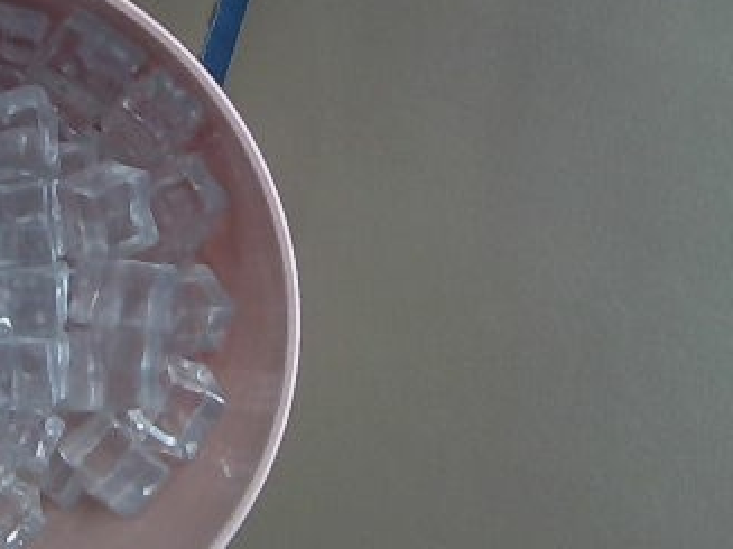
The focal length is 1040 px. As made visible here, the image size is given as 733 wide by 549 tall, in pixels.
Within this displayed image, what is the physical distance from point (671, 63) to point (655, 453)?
0.14m

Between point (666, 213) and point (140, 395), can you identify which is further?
point (666, 213)

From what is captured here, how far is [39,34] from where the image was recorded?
288 mm

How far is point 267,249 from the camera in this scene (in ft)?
0.92

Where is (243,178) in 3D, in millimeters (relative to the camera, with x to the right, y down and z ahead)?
(-33, -26, 279)

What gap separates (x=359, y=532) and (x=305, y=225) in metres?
0.11

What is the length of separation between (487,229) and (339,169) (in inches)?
2.22

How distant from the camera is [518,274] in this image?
376mm

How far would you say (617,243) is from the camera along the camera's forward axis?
1.243 feet

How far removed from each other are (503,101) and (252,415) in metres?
0.14

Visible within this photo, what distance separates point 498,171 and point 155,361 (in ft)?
0.45

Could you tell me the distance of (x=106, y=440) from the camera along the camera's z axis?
0.32 metres

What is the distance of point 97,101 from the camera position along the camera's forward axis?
0.939 ft

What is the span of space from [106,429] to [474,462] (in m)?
0.14

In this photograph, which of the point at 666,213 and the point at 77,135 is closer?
the point at 77,135

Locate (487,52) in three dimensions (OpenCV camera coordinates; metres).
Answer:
(0.042, -0.077, 0.360)

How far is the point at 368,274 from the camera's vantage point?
0.37m

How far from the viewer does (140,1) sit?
341 mm

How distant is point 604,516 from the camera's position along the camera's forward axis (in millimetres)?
396

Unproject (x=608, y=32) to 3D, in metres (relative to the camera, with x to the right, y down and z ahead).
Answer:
(0.083, -0.084, 0.365)

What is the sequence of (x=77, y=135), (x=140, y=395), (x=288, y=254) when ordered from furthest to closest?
1. (x=140, y=395)
2. (x=77, y=135)
3. (x=288, y=254)

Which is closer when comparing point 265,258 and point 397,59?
point 265,258

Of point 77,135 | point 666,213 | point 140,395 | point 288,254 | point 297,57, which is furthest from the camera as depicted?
point 666,213
